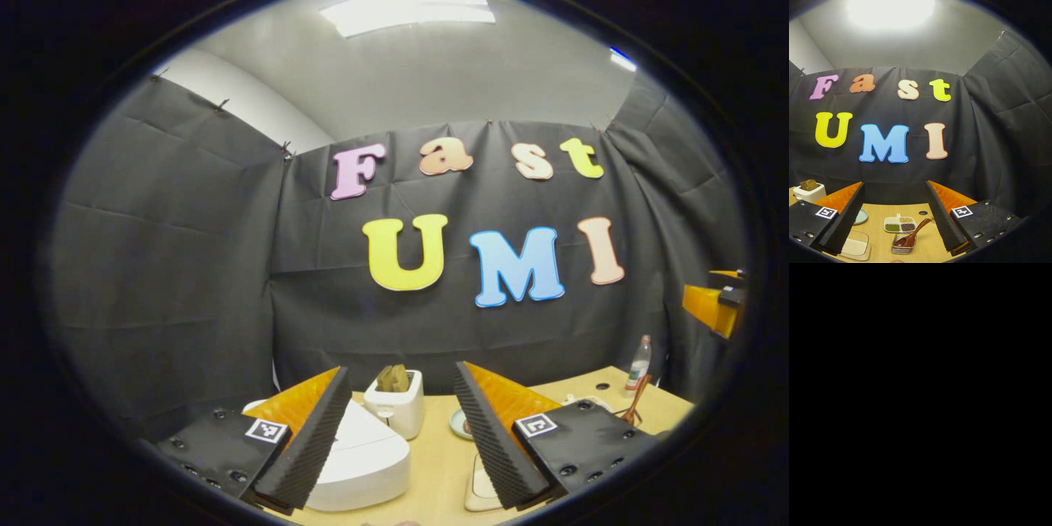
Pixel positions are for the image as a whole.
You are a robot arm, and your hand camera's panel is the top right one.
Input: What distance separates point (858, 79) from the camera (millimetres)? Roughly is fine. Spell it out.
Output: eight hundred eighty millimetres
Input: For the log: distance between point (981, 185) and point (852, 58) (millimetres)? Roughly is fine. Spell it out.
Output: two thousand eight hundred forty-four millimetres
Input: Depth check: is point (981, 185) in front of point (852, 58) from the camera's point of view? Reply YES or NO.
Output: YES
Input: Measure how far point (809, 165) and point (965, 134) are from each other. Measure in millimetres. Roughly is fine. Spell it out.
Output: one thousand two hundred sixty-three millimetres
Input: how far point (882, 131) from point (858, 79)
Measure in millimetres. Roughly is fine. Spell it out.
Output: six hundred twenty millimetres
